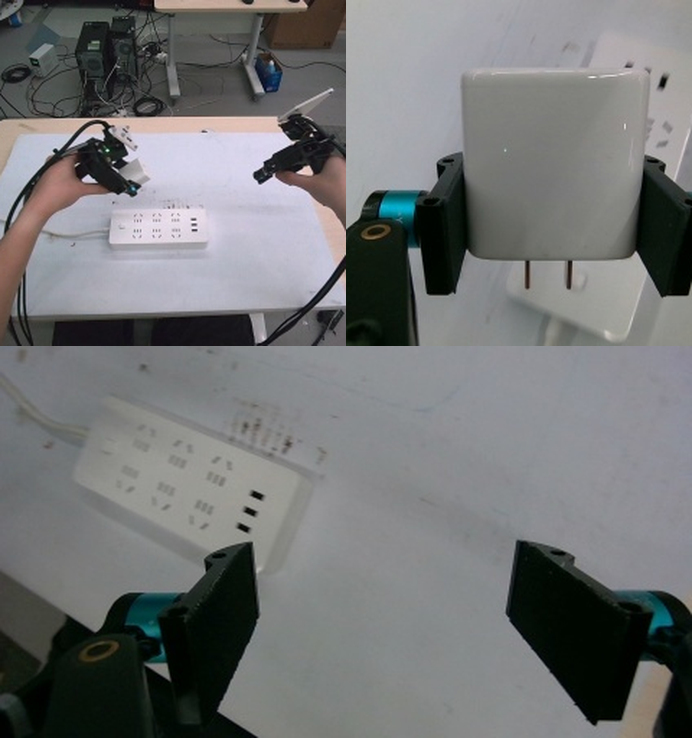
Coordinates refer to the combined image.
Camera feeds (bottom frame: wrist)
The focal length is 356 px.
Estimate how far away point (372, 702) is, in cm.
27.7
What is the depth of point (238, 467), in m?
0.284
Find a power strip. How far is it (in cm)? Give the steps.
Location: (192, 485)
Edge pixels: (171, 532), (210, 437)
Apparent size = √((210 - 171)² + (532 - 437)²) = 103 px
Real size ≈ 8.6 cm
Distance from the camera = focal length · real size / apparent size = 356 · 8.6 / 103 = 29.7 cm
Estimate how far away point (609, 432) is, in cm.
24.8
